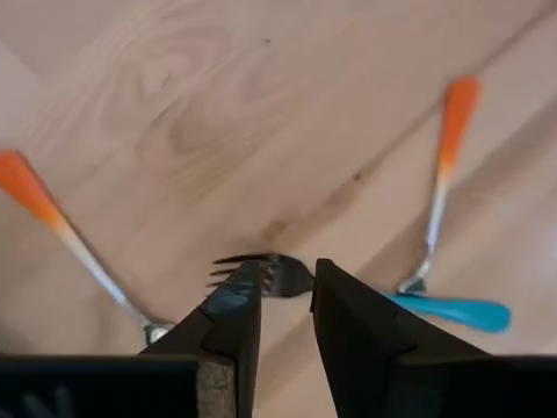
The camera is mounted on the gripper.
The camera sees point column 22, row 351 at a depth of 7.7 inches.
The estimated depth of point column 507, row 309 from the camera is 10.4 inches.
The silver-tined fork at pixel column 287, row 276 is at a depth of 8.7 inches.
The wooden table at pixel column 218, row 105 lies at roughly 7.8 inches from the camera.
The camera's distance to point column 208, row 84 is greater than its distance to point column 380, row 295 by 4.5 inches.
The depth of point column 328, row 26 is 8.0 inches.
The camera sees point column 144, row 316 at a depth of 8.2 inches.
